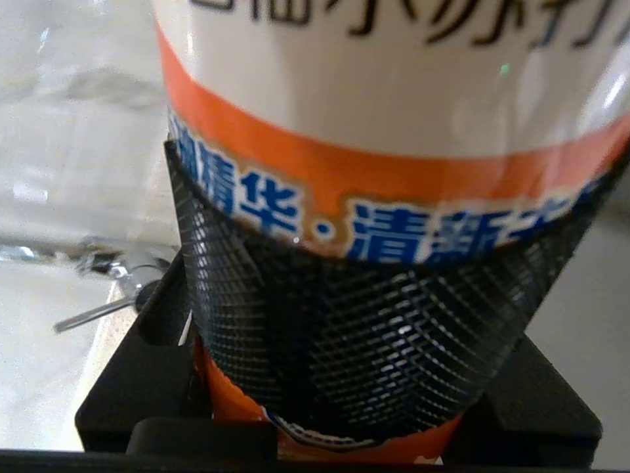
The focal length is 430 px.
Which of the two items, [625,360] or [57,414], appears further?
[57,414]

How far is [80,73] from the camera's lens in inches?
16.10

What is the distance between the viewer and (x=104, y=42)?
41.2 cm

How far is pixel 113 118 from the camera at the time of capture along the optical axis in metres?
0.45

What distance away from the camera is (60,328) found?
1.609ft

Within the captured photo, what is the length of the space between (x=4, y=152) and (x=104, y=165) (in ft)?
0.31

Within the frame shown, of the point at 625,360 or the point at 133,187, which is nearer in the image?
the point at 625,360

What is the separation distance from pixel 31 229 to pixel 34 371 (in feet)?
0.62

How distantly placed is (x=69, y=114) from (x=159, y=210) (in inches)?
5.82

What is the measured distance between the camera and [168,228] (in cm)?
52.4

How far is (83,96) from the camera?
1.373ft

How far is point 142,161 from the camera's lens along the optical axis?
1.587 ft

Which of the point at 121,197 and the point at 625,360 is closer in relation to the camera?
the point at 625,360

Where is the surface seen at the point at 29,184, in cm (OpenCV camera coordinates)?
(-29.8, -5.4, 41.7)

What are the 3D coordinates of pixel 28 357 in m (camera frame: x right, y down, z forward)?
(-0.346, 0.146, 0.480)

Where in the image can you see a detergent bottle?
[382, 98]

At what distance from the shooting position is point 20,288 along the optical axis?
0.45 m

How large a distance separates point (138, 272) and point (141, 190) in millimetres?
109
